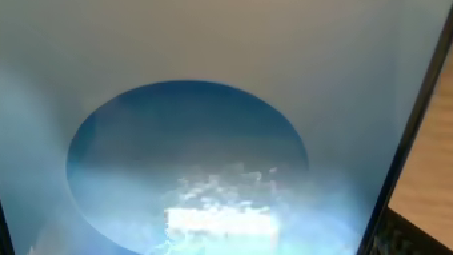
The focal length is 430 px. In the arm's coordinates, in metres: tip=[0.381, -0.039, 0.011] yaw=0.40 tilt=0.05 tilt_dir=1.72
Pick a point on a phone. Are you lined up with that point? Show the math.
Phone: at (199, 31)
Where the gripper would land: (184, 232)
Error right in the image ≈ 0.002 m
Error up in the image ≈ 0.048 m
Image right, in the arm's axes = (cos(yaw), sin(yaw)) = (cos(0.40), sin(0.40)) = (0.921, 0.389)
Image up, in the arm's axes = (-sin(yaw), cos(yaw)) = (-0.389, 0.921)
Move = error right * image right + error up * image up = 0.002 * (0.921, 0.389) + 0.048 * (-0.389, 0.921) = (-0.017, 0.045) m
Goal = tip + move = (0.381, -0.039) + (-0.017, 0.045) = (0.364, 0.006) m
Distance to move = sqrt((-0.017)^2 + 0.045^2) = 0.048 m
Lined up (within 0.02 m)? 0.048 >= 0.02, so no
